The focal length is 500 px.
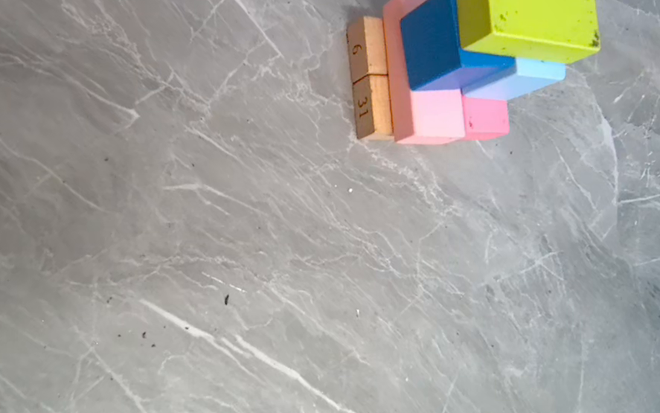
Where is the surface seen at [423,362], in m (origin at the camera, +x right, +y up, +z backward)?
(0.044, -0.071, -0.248)

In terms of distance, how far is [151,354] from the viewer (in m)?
0.18

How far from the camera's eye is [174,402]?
18.5 cm

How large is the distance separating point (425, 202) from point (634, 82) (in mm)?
203

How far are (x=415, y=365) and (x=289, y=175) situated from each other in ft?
0.35

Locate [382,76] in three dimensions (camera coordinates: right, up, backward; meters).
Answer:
(0.022, 0.055, -0.233)

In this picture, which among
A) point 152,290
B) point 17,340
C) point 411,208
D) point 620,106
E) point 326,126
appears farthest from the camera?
point 620,106

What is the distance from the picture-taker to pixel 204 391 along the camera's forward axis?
0.629 ft

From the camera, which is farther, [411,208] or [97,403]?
[411,208]

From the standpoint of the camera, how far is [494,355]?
0.27m

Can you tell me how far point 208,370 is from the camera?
0.634ft

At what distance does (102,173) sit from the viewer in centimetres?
18.0

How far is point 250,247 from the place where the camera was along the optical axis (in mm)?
207

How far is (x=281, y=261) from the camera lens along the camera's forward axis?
8.41 inches

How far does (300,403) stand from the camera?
21.2 cm

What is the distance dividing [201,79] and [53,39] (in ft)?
0.18

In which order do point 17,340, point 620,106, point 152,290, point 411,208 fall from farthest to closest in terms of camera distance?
point 620,106, point 411,208, point 152,290, point 17,340

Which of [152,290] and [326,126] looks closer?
[152,290]

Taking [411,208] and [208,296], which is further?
[411,208]

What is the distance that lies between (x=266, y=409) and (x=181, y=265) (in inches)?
2.62

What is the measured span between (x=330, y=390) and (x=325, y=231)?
2.57 inches

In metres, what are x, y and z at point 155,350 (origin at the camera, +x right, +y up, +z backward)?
(-0.067, -0.051, -0.184)

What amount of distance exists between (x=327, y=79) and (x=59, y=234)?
0.13 m
